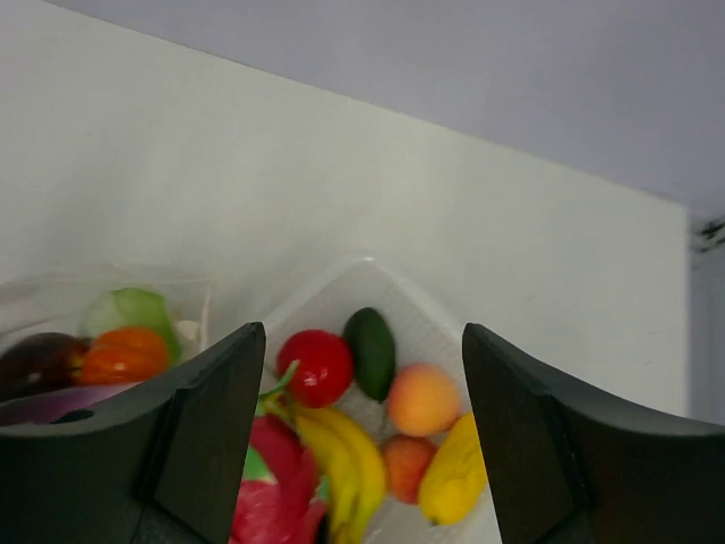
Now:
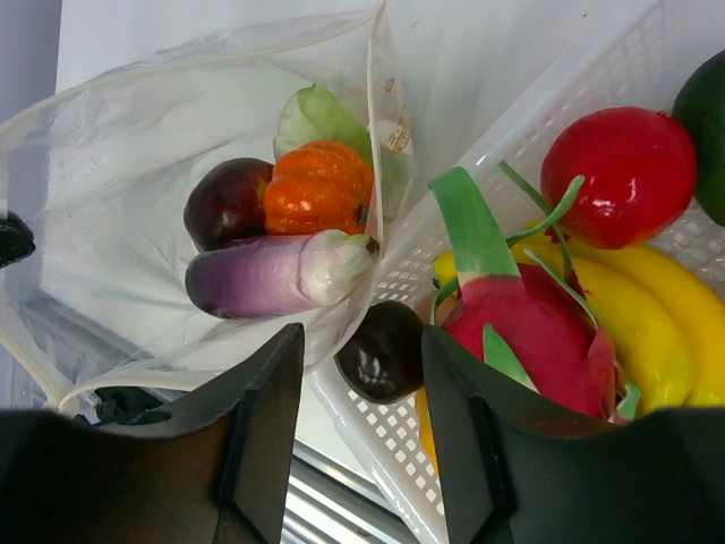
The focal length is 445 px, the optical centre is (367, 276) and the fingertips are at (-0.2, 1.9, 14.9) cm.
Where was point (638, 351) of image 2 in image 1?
[330, 469]
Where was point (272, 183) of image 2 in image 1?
[93, 350]
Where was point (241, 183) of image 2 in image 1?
[55, 351]
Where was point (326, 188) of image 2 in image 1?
[141, 356]
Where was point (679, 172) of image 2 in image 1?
[345, 366]
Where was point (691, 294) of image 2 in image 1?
[357, 436]
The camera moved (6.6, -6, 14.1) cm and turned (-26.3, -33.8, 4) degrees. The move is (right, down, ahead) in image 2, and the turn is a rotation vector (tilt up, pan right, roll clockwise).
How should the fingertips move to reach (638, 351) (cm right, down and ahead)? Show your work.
In image 1: (330, 469)
Lens distortion: small
With the camera's turn undone = (330, 469) rotated by (26.3, 33.8, -4) degrees = (617, 251)
Disparity in y = 251 - 351 = -100 px
Pixels from centre = 251 - 276 = -25 px
Depth = (focal length · move down - pixels from centre · move ahead) / disparity = (445 · (-6) - (-25) · 14.1) / (-100) = (-2670 - (-352.5)) / (-100) = -2317.5 / (-100) = 23.2 cm
Right of the camera ≈ 14.3 cm
Down from the camera ≈ 4.0 cm
From the fingertips = (right, down, depth) - fingertips = (14.3, 4.0, 23.2) - (-0.2, 1.9, 14.9) = (14.5, 2.1, 8.3) cm
Would the fingertips close on that exact spot? no
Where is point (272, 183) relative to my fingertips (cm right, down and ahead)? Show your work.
In image 1: (93, 350)
Lens distortion: small
With the camera's turn undone = (93, 350) rotated by (26.3, 33.8, -4) degrees = (383, 148)
Disparity in x = 383 - 272 = 111 px
Pixels from centre = 383 - 367 = 16 px
Depth = (focal length · move right - pixels from centre · move ahead) / disparity = (445 · 6.6 - 16 · 14.1) / 111 = (2937 - 225.6) / 111 = 2711.4 / 111 = 24.4 cm
Right of the camera = (x - centre x) · depth / focal length = (272 - 367) · 24.4 / 445 = -5.2 cm
Down from the camera = (y - centre y) · depth / focal length = (183 - 276) · 24.4 / 445 = -5.1 cm
From the fingertips = (right, down, depth) - fingertips = (-5.2, -5.1, 24.4) - (-0.2, 1.9, 14.9) = (-5.0, -7.0, 9.5) cm
Would the fingertips close on that exact spot? no
